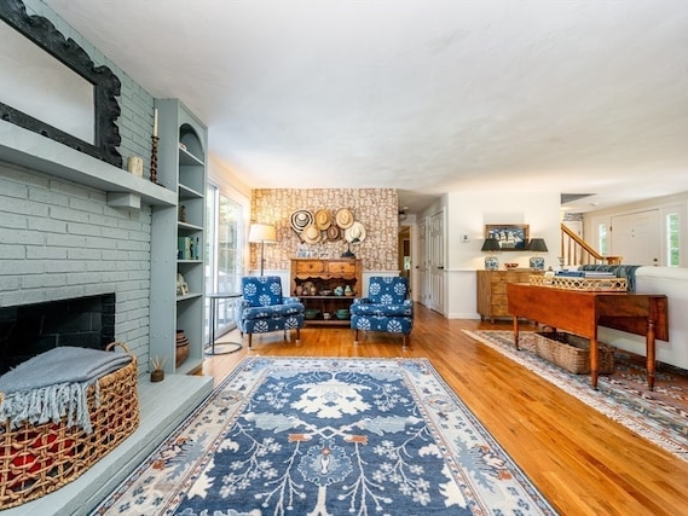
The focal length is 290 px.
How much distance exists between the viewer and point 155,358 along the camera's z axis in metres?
2.15

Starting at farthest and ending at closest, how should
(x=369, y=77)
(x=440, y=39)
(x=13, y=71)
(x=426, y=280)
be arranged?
(x=426, y=280) > (x=369, y=77) > (x=440, y=39) > (x=13, y=71)

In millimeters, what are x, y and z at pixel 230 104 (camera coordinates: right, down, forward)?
(-894, -1200, 2251)

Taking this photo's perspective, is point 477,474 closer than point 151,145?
Yes

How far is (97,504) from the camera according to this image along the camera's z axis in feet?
3.56

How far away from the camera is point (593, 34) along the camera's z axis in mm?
1584

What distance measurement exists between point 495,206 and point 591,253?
1.83 metres

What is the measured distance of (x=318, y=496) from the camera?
117cm

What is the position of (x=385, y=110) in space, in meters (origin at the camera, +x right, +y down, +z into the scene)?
(0.32, -1.19, 2.36)

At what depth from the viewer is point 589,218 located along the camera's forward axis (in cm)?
694

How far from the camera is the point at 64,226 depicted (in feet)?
5.00

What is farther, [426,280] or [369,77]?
[426,280]

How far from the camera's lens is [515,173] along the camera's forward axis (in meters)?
4.03

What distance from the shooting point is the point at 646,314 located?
216cm

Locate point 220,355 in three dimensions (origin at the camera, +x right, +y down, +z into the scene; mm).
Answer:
(-1257, 991, 2917)

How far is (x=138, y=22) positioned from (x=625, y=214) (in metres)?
8.23

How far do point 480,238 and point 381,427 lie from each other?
4.29 m

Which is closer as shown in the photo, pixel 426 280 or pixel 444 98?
pixel 444 98

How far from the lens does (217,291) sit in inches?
143

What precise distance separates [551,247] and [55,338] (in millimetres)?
6254

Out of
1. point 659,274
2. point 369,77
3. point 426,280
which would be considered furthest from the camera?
point 426,280

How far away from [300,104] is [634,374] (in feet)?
11.6

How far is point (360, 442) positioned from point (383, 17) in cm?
216
